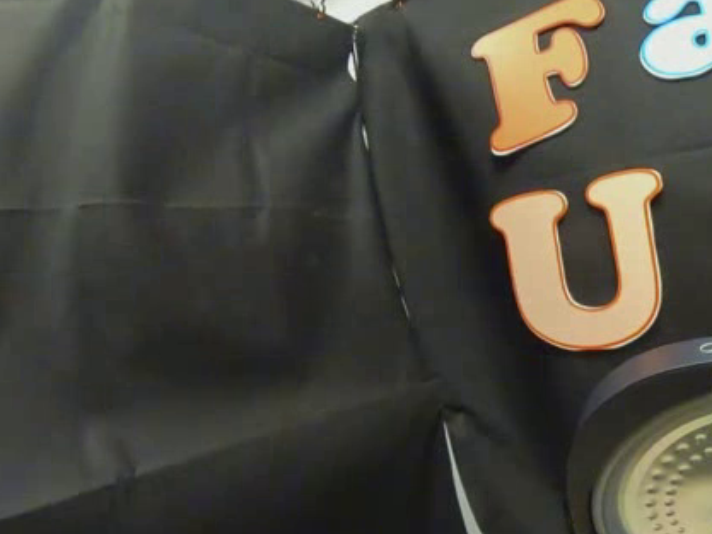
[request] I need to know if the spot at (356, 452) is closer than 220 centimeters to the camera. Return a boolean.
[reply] True
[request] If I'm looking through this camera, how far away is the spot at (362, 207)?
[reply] About 111.3 centimeters from the camera.
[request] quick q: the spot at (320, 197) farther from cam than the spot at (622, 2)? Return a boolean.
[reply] True
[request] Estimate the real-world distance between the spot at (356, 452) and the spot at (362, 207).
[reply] I'd say 53.0 centimeters.
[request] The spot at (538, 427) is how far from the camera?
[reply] The depth is 96.0 centimeters.
